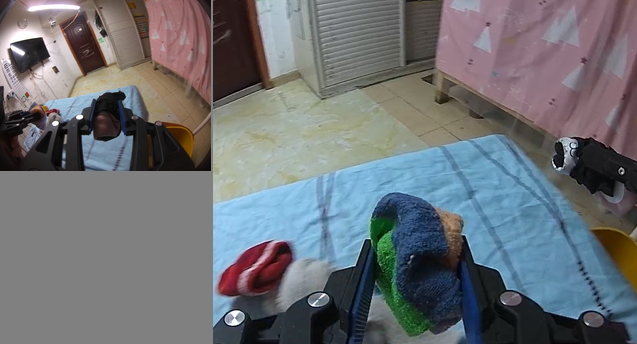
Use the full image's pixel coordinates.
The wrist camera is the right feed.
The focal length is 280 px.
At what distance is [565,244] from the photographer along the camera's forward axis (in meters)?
0.273

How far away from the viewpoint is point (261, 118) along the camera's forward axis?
1.821 m

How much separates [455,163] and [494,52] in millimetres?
1310

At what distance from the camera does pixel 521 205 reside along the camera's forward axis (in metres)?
0.308

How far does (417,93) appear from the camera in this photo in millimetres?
2103

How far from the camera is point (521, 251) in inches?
10.49

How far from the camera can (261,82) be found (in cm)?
216.1

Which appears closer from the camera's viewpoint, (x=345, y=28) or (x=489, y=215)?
(x=489, y=215)

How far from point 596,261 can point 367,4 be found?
2.085 m

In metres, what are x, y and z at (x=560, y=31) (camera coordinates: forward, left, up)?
(1.138, -0.668, 0.690)

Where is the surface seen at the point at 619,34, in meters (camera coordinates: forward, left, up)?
(0.915, -0.875, 0.616)

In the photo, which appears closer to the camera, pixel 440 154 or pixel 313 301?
pixel 313 301

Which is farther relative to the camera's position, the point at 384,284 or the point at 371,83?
the point at 371,83

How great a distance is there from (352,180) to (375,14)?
1.950 meters

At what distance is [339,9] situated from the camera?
5.429 ft

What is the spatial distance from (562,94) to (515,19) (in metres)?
0.472

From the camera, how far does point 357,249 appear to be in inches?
10.27
